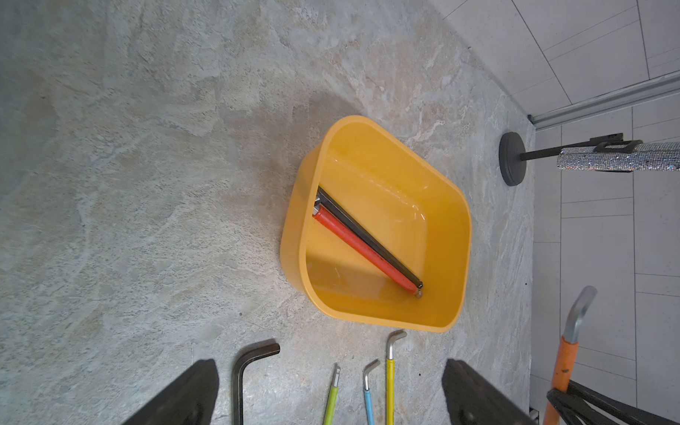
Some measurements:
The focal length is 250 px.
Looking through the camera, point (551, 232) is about 65.7 centimeters away.
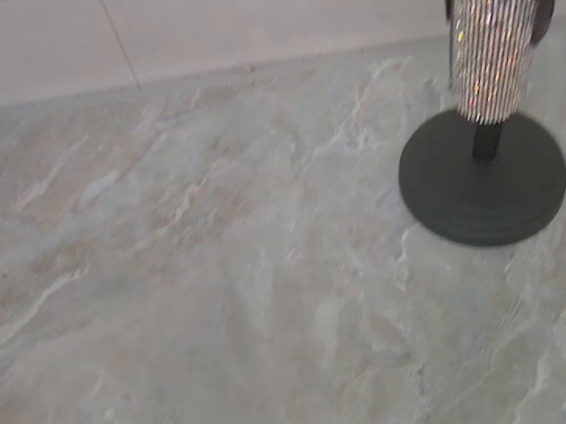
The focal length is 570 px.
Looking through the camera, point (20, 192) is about 47.3 centimeters away.
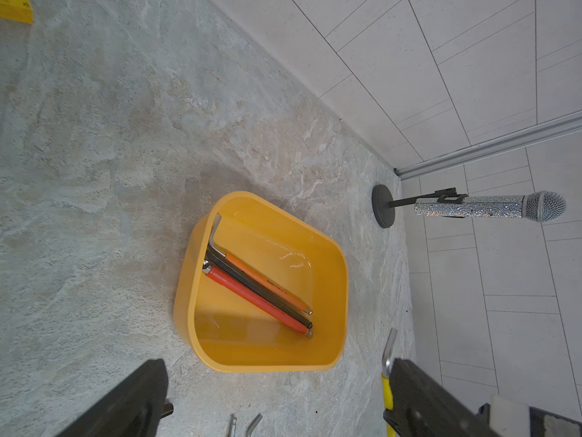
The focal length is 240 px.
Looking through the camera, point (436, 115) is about 60.2 centimeters away.
